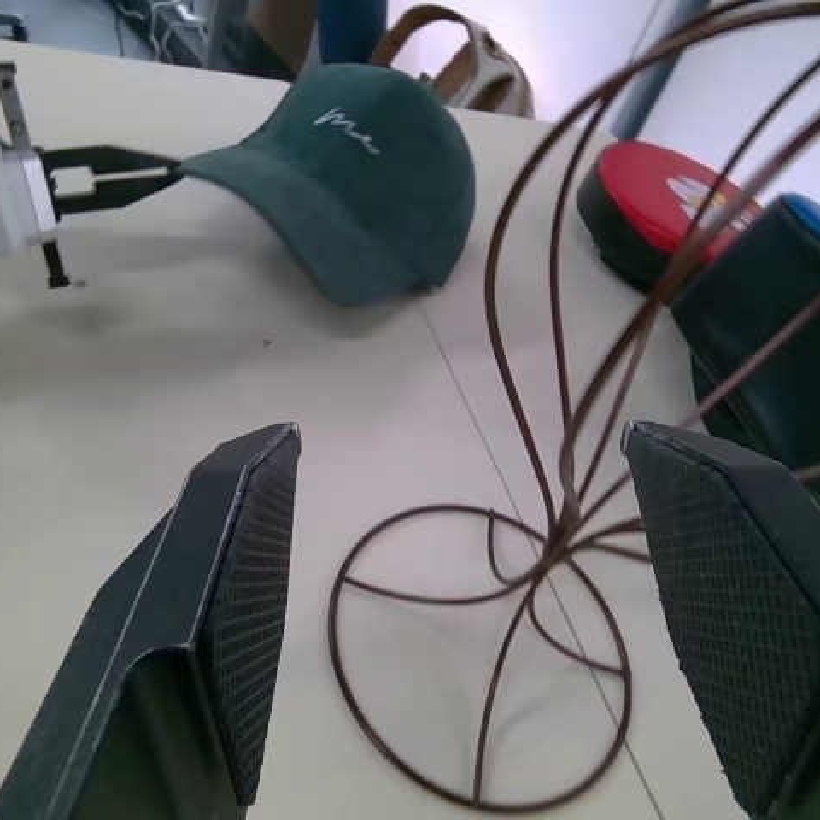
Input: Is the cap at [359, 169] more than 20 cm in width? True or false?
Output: false
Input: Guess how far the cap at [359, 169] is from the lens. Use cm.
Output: Looks like 46.5 cm.
